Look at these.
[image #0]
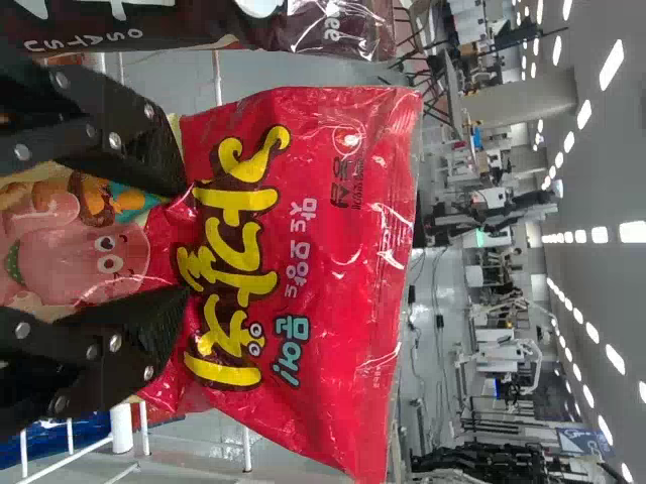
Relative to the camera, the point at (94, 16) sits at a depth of 169 mm.
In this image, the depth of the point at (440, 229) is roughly 4455 mm.
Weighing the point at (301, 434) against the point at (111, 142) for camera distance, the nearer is the point at (111, 142).
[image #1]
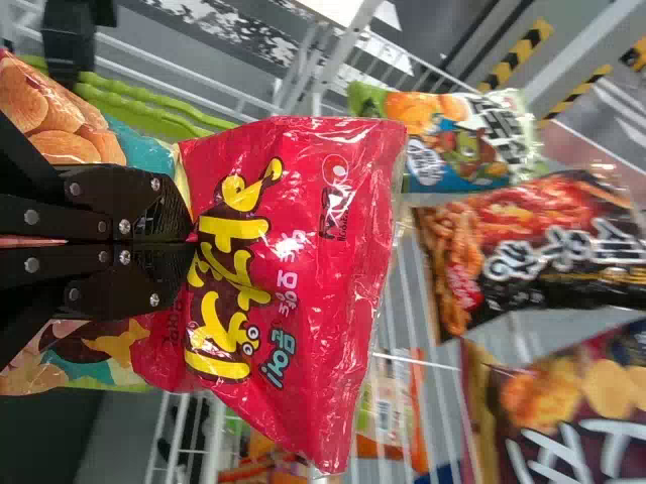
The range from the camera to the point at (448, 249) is 409 mm.
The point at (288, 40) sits 2371 mm from the camera.
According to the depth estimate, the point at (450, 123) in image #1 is 454 mm from the camera.
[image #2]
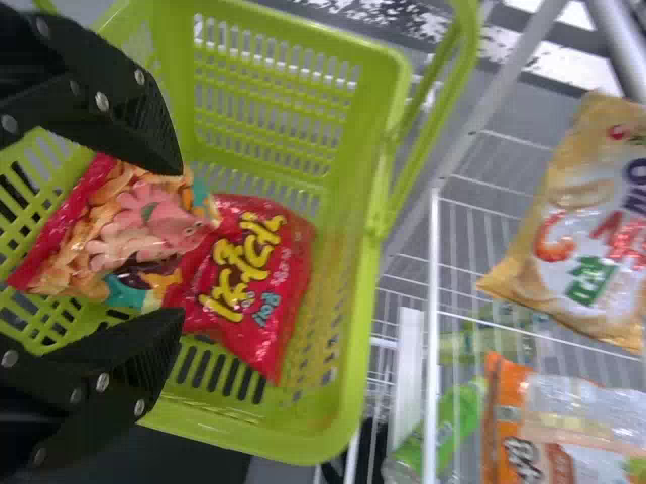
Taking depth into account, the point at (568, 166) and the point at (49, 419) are 468 mm apart.
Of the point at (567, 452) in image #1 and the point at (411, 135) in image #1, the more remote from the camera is the point at (411, 135) in image #1.
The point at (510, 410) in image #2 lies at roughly 348 mm from the camera.
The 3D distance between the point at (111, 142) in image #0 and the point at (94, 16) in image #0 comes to 88 mm.
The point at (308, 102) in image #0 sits 168 mm from the camera.
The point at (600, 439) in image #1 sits 272 mm from the camera.
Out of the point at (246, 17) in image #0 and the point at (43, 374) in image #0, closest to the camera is the point at (43, 374) in image #0.
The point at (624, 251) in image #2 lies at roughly 392 mm from the camera.
